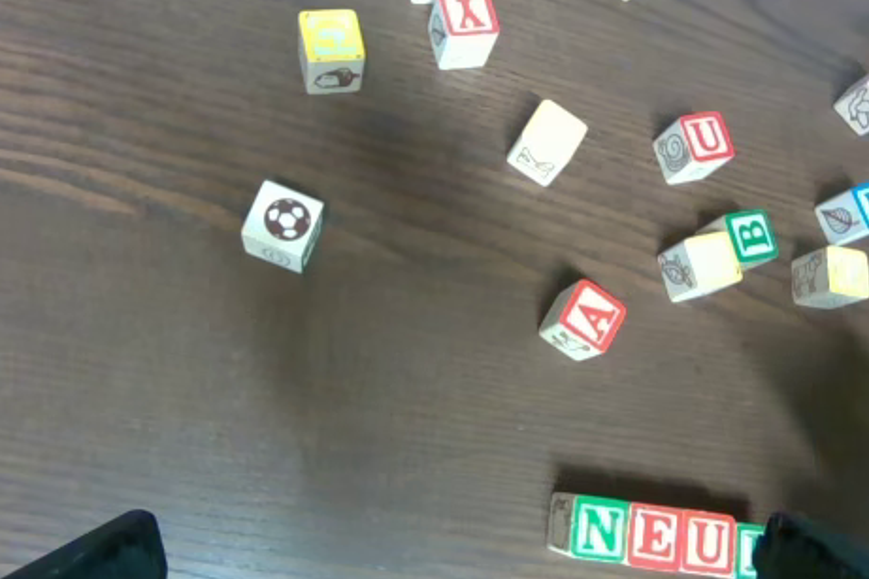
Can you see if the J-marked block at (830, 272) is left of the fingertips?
no
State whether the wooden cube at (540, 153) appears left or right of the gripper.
right
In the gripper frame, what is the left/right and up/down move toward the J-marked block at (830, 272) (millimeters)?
223 mm right, then 55 mm down
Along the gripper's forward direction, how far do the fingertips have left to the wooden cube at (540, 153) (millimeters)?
277 mm
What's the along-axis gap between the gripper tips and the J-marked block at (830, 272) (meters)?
0.269 m
